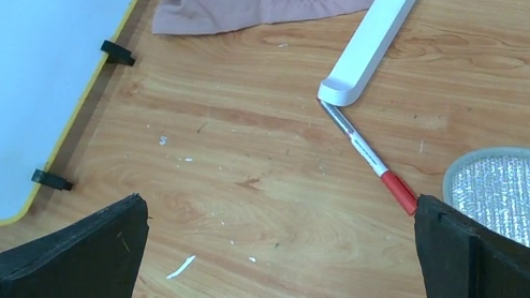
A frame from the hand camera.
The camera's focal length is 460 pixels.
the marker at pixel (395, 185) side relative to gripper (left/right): right
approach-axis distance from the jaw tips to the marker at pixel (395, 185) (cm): 14.2
